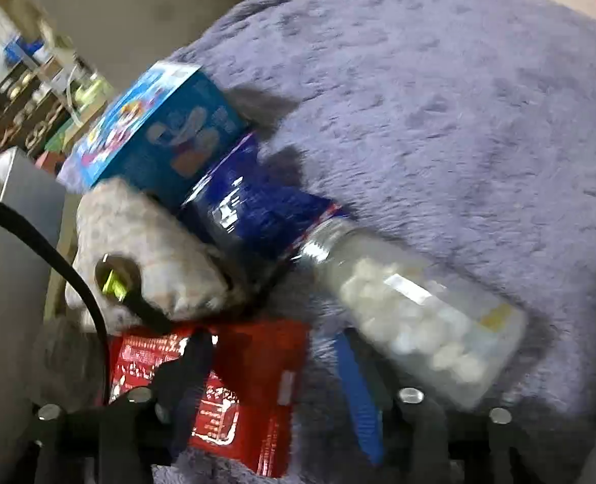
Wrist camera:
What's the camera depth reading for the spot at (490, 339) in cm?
I'd say 8.6 cm.
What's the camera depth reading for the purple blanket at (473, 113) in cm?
I'd say 15.8 cm.
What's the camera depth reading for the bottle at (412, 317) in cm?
I'd say 10.4 cm.
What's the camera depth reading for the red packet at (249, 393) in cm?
I'd say 10.6 cm.
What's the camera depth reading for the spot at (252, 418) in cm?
I'd say 10.1 cm.
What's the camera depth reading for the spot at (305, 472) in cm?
I'd say 10.3 cm.
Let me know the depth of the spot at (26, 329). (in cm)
The depth is 15.7 cm.
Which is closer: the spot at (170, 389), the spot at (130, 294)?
The spot at (170, 389) is nearer the lens.
